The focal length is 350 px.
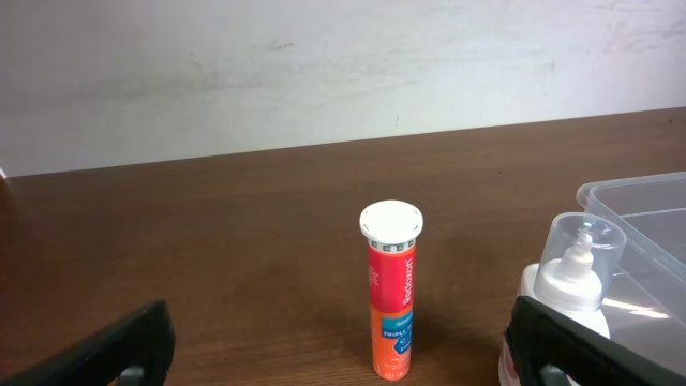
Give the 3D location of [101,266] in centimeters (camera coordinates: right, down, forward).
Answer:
(-27.5, 8.2, 38.9)

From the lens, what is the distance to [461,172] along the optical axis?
0.503 meters

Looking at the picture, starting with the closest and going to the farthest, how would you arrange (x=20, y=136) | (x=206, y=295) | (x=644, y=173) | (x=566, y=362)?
(x=566, y=362) < (x=206, y=295) < (x=644, y=173) < (x=20, y=136)

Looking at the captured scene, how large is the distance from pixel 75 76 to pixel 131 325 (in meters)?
0.627

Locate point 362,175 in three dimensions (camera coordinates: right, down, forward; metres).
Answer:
(0.027, -0.028, 0.518)

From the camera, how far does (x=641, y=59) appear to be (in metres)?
0.595

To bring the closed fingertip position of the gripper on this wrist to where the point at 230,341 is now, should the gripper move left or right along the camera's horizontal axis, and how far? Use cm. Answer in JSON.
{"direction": "left", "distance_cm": 9.5}

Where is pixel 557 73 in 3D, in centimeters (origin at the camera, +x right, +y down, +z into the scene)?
(36.9, -20.9, 59.7)

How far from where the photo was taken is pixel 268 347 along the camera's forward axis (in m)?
0.284

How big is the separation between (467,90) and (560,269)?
47.5 centimetres

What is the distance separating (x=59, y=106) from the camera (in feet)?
1.826

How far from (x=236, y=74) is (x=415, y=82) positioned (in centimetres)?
29.4

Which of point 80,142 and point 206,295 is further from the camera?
point 80,142

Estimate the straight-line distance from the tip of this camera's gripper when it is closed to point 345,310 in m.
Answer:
0.227

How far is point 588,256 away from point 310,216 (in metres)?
0.311

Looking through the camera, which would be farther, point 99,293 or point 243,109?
point 243,109

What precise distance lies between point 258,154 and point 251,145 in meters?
0.025

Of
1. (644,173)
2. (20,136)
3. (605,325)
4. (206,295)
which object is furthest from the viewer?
(20,136)

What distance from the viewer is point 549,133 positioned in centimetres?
58.9

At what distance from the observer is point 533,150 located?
54.3 centimetres

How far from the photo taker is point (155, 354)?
8.7cm

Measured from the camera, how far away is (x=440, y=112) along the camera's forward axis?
2.025 ft

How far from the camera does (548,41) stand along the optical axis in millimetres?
568

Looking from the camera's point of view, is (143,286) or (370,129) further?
(370,129)

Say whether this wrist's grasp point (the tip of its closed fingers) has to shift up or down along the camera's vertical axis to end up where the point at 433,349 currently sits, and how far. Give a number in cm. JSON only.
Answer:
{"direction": "down", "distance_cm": 8.7}

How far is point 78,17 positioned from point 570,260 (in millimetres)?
661

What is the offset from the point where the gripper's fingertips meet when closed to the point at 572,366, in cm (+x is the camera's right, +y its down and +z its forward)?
(4.7, 0.1, -2.5)
